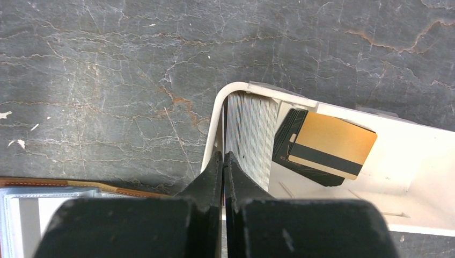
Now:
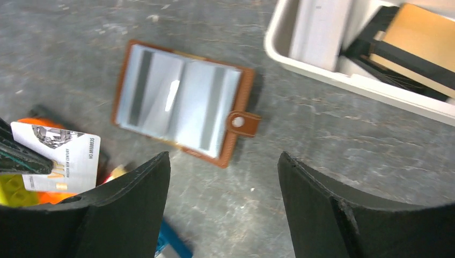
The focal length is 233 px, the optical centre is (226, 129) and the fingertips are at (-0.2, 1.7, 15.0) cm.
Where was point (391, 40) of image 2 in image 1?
[303, 142]
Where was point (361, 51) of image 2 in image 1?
[281, 153]
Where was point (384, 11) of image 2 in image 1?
[295, 114]
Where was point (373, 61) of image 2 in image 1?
[290, 161]
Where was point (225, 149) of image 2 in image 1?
out of view
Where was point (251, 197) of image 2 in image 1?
out of view
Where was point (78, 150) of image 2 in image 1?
out of view
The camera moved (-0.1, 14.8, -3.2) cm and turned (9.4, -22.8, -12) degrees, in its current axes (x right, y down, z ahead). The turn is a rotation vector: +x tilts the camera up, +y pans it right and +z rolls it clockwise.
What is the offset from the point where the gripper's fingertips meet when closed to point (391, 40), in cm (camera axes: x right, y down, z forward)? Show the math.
In image 1: (303, 142)
Lens distortion: small
Without the rotation = (303, 142) rotated by (-9.4, 22.8, 12) degrees = (423, 222)
Parallax in y = 222 - 40 = 182 px
Pixels from centre = 222 - 129 = 93 px
Depth = (focal length * move down - pixels from centre * move ahead) / parallax = (233 * 14.8 - 93 * (-3.2)) / 182 = (3448.4 - (-297.6)) / 182 = 3746 / 182 = 20.6 cm
Right of the camera: about 14.8 cm
Down from the camera: about -8.0 cm
From the fingertips = (right, down, depth) - fingertips = (14.8, -8.0, 20.6) - (-0.2, 1.7, 15.0) = (15.0, -9.7, 5.6) cm
Between the fingers? no
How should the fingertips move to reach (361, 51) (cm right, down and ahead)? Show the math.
In image 1: (281, 153)
Lens distortion: small
Without the rotation = (281, 153) rotated by (-9.4, 22.8, 12) degrees = (387, 227)
Parallax in y = 227 - 51 = 176 px
Pixels from centre = 227 - 129 = 98 px
Depth = (focal length * move down - pixels from centre * move ahead) / parallax = (233 * 14.8 - 98 * (-3.2)) / 176 = (3448.4 - (-313.6)) / 176 = 3762 / 176 = 21.4 cm
Right of the camera: about 12.6 cm
Down from the camera: about -7.2 cm
From the fingertips = (right, down, depth) - fingertips = (12.6, -7.2, 21.4) - (-0.2, 1.7, 15.0) = (12.8, -8.9, 6.4) cm
Between the fingers? no
